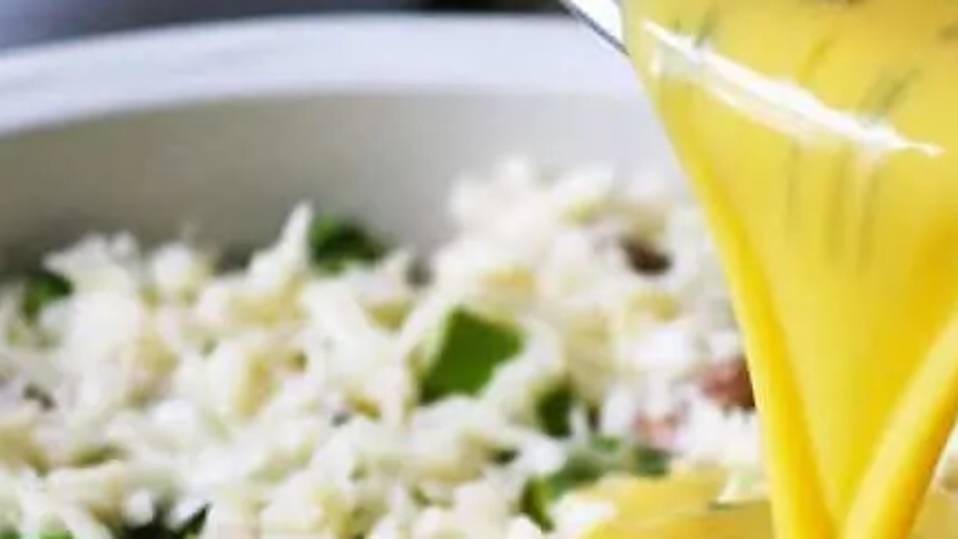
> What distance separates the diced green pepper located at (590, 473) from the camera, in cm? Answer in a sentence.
In this image, the depth of the diced green pepper located at (590, 473) is roughly 67.4 centimetres.
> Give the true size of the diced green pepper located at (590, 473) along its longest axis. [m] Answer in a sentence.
Physically, the diced green pepper located at (590, 473) is about 0.023 metres in length.
